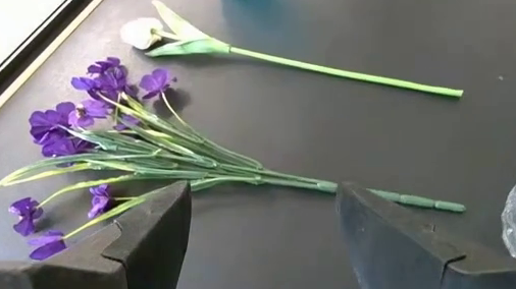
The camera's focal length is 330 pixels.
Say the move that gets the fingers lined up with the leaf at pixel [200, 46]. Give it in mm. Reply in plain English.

Move 48 mm to the left and 33 mm up to align with the leaf at pixel [200, 46].

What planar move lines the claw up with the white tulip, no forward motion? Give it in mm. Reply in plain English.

118 mm to the left and 41 mm up, roughly.

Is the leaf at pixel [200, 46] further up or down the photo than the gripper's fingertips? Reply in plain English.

In the photo, the leaf at pixel [200, 46] appears further up.

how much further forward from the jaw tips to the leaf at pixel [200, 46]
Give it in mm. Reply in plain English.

Looks like 238 mm.

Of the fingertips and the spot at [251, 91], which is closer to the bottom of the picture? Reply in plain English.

The fingertips are closer to the bottom edge than the spot at [251, 91].

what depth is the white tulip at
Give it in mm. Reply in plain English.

Close to 356 mm.

